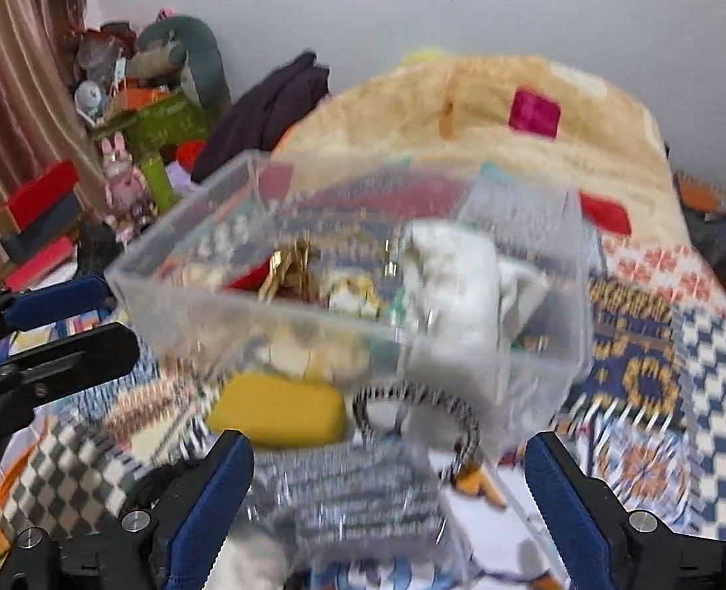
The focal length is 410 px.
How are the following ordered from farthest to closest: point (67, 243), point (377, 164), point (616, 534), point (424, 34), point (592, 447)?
point (424, 34) > point (67, 243) > point (377, 164) > point (592, 447) > point (616, 534)

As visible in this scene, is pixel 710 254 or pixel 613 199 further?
pixel 710 254

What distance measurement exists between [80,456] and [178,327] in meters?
0.12

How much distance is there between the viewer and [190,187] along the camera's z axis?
104.5cm

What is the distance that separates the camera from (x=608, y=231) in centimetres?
43.3

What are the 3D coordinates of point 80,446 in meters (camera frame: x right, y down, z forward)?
(-0.192, 0.095, 0.213)

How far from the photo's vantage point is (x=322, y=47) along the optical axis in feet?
4.73

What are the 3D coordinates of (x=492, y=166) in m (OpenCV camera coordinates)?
(0.161, -0.165, 0.482)

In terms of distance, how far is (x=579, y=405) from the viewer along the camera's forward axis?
0.20 meters

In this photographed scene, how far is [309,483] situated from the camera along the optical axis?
0.461 ft

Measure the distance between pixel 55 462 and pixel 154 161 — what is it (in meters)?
1.01

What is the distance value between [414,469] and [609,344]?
0.557 ft

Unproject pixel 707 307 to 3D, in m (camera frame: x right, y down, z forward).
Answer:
(0.352, 0.003, 0.310)

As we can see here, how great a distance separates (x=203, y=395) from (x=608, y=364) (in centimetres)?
25.5

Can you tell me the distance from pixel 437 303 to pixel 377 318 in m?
0.07

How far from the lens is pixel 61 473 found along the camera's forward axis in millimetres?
197

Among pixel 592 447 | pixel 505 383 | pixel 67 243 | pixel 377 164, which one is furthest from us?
pixel 67 243

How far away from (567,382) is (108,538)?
6.15 inches

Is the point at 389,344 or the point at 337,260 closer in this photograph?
the point at 389,344

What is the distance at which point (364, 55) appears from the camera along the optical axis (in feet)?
4.66

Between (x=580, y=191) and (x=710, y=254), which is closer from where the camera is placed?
(x=580, y=191)

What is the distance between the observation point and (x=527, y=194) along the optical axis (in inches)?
10.50

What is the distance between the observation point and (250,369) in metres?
0.23
